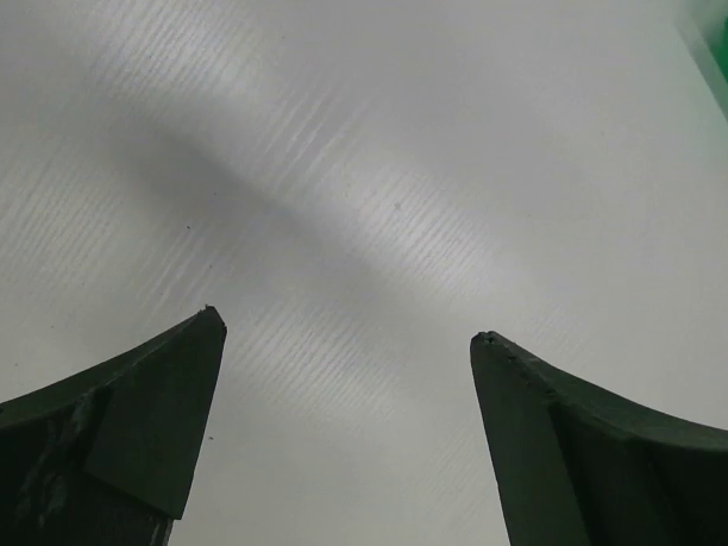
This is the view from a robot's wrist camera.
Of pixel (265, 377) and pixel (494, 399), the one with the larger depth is pixel (265, 377).
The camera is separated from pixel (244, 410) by 234 mm.
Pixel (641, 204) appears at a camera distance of 280 mm.
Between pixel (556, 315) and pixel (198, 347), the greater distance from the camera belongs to pixel (556, 315).
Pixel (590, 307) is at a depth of 292 mm.
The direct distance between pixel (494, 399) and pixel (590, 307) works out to 201 mm.
